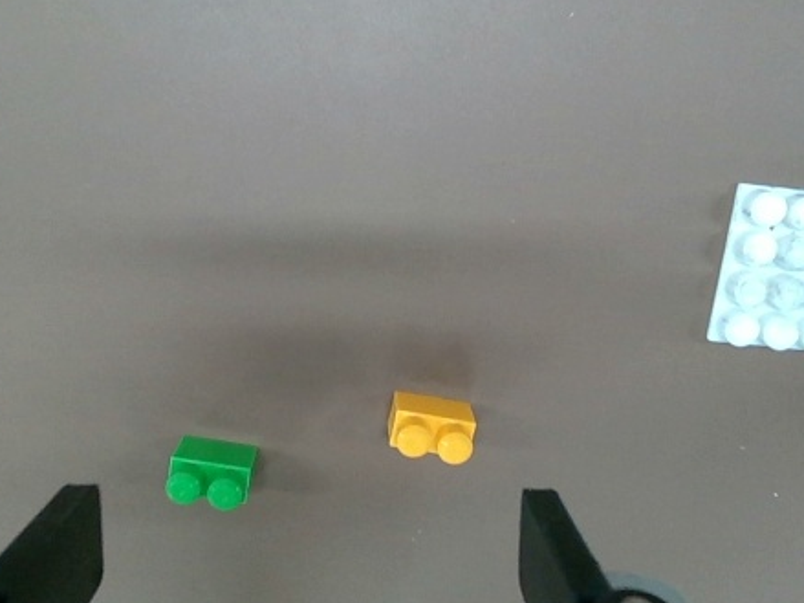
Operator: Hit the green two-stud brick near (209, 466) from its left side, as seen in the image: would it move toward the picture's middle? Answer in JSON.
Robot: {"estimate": "yes"}
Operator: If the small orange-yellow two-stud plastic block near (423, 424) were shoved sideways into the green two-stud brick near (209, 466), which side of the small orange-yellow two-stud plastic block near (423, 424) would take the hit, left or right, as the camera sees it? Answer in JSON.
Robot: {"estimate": "left"}
